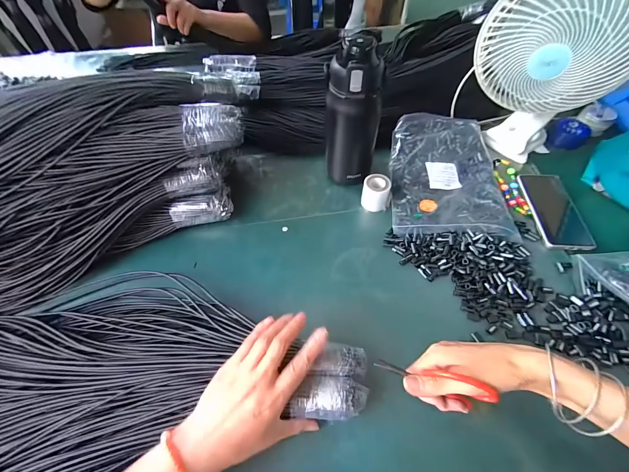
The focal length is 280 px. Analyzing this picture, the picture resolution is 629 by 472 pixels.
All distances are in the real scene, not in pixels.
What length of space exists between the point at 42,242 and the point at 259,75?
49.0 centimetres

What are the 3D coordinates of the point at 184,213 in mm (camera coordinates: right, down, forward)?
(-221, -39, 481)

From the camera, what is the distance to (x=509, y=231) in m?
0.46

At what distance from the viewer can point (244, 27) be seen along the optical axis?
786mm

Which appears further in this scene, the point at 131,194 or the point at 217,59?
the point at 217,59

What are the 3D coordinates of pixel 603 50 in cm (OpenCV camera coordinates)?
(38.2, -24.6, 37.3)

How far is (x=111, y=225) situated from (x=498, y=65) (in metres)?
0.67

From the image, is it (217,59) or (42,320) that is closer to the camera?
(42,320)

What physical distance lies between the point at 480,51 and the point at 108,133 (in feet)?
1.99

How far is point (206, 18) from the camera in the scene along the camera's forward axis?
2.337 feet

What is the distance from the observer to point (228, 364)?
308mm

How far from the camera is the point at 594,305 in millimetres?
398

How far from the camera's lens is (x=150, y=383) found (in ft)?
1.10

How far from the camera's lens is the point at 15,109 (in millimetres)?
383

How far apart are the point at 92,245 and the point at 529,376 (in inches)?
23.00

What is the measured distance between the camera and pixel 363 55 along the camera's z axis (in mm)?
379

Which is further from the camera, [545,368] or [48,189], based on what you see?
[48,189]

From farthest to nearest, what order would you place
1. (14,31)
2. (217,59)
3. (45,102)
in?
(14,31) → (217,59) → (45,102)

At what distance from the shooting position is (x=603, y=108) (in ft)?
2.08

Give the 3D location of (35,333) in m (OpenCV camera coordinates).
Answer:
(-0.373, 0.130, 0.378)

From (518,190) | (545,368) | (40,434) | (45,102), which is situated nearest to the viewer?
(545,368)

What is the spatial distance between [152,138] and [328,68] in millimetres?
280
